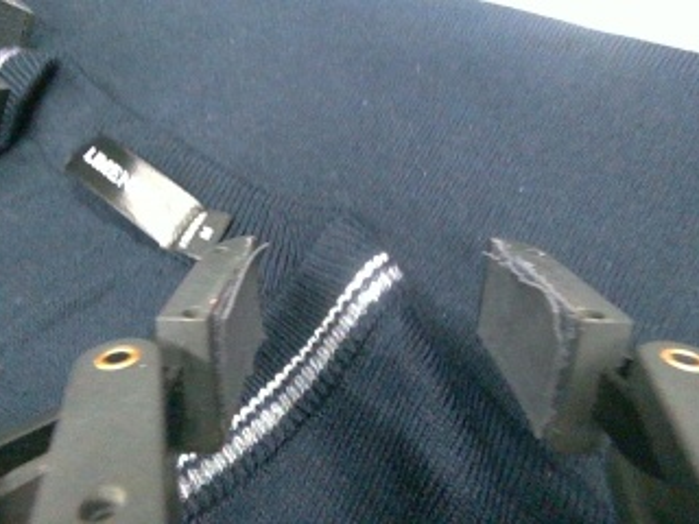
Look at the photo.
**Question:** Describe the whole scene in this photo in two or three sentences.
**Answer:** A dark navy knitted garment fills most of the view, with a black label sewn near a ribbed edge at the upper left. Two grey gripper jaws reach in from the bottom, on either side of a raised fold of the ribbed fabric. A small white area shows in the upper right corner.

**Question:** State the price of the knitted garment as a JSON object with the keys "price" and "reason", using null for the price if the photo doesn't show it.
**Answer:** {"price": null, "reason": "The photo shows no readable price, so it can't be told from the image."}

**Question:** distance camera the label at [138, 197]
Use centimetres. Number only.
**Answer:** 13.8

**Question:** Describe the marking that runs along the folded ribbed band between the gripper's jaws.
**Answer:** Two white stripes run side by side along the band.

